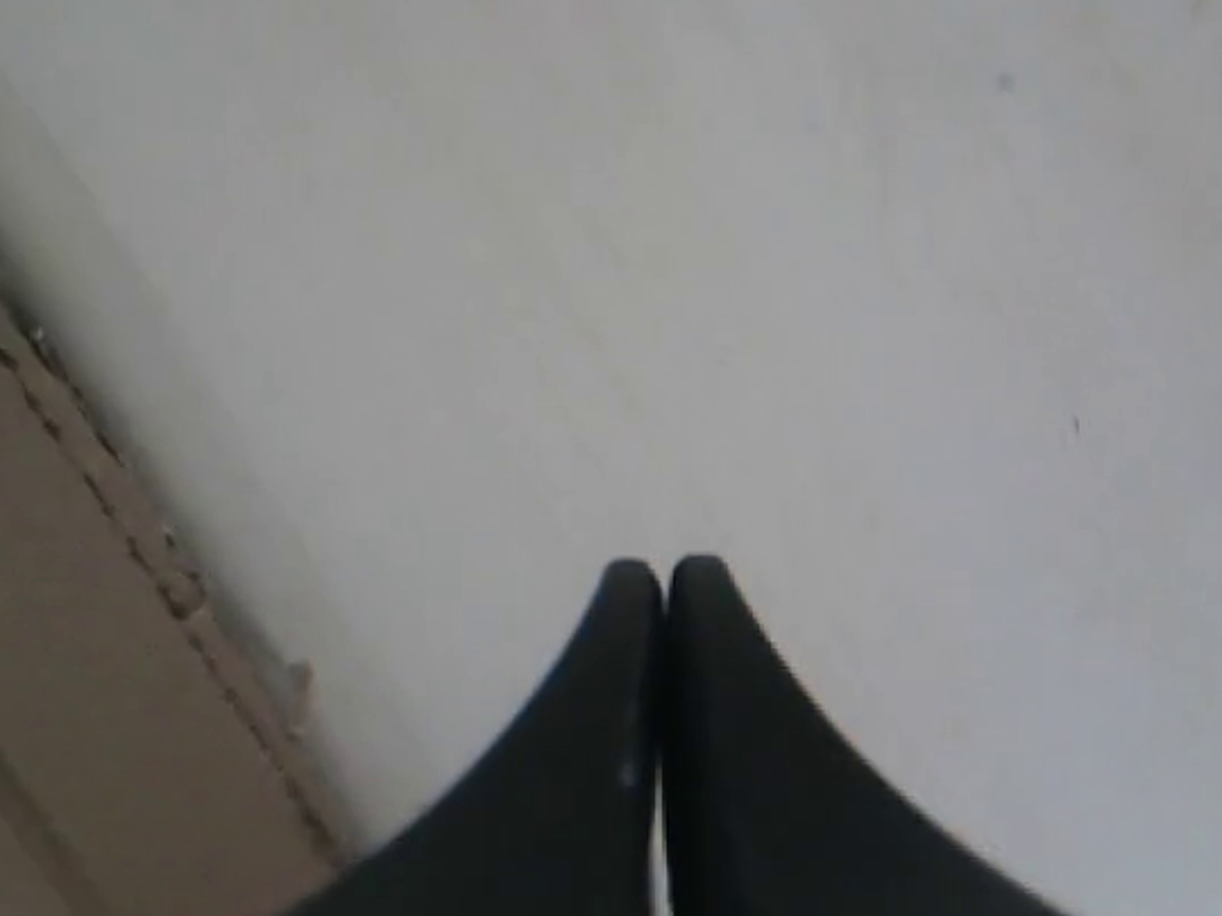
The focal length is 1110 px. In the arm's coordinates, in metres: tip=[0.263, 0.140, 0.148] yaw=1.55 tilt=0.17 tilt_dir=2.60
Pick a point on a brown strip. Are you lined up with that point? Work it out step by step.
Brown strip: at (46, 640)
Where the gripper would land: (610, 337)
Gap right in the image ≈ -0.120 m
Gap up in the image ≈ -0.058 m
Image right, in the arm's axes = (cos(yaw), sin(yaw)) = (cos(1.55), sin(1.55)) = (0.021, 1.000)
Image up, in the arm's axes = (-sin(yaw), cos(yaw)) = (-1.000, 0.021)
Move = gap right × image right + gap up × image up = -0.120 × (0.021, 1.000) + (-0.058) × (-1.000, 0.021) = (0.055, -0.121) m
Goal = tip + move = (0.263, 0.140) + (0.055, -0.121) = (0.318, 0.019) m
Length of the move = √(0.055² + (-0.121)²) = 0.133 m
Lined up (within 0.02 m)? 0.133 ≥ 0.02, so no
